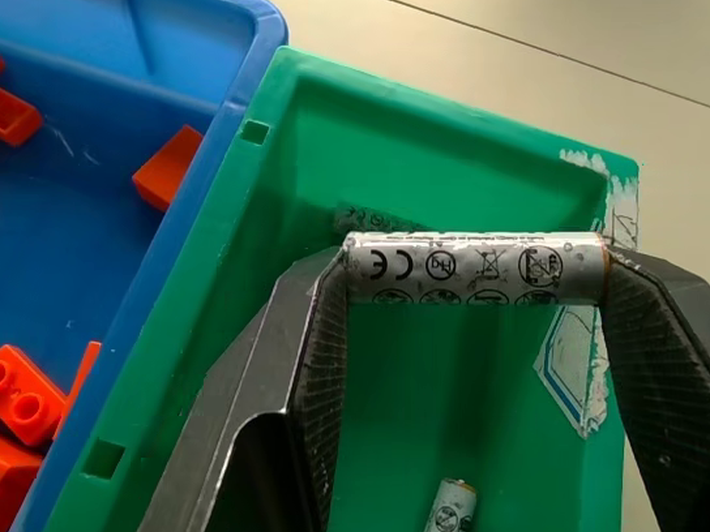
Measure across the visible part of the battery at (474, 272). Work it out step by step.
True span ~ 1.3 cm
Endpoints: (474, 234), (474, 303)
Span in pixels = 303 - 234 = 69 px
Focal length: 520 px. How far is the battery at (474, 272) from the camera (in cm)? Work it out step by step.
Distance from the camera = focal length * true span / span in pixels = 520 * 1.3 / 69 = 9.8 cm
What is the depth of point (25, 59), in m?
0.210
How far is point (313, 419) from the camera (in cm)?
6.3
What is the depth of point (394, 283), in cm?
9.4
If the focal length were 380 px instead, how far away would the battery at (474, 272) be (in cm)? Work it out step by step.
Distance from the camera = focal length * true span / span in pixels = 380 * 1.3 / 69 = 7.2 cm
